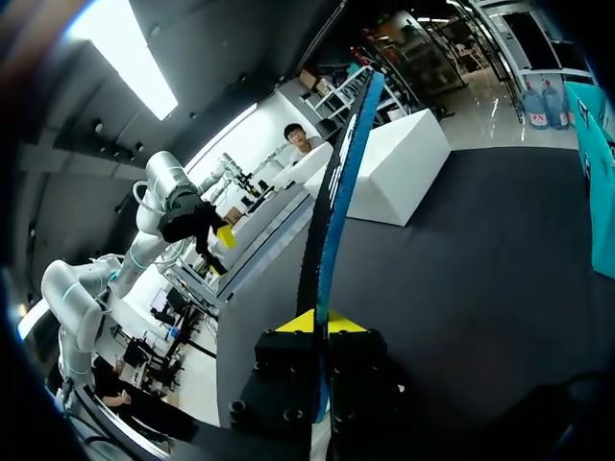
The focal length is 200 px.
I want to know how far the point at (442, 95) is from the camera.
1. 23.6 feet 2. 11.0 feet
Answer: 2
Which is the far one, the point at (263, 129) or the point at (223, 221)?
1. the point at (223, 221) 2. the point at (263, 129)
Answer: 2
is the camera less than 0.6 feet away from the point at (176, 193)
1. No 2. Yes
Answer: 1
am i right that the point at (288, 84) is further from camera than the point at (199, 111)
1. Yes 2. No
Answer: 1
Depth reading at the point at (196, 154)?
1. 7.5 feet 2. 11.9 feet
Answer: 2
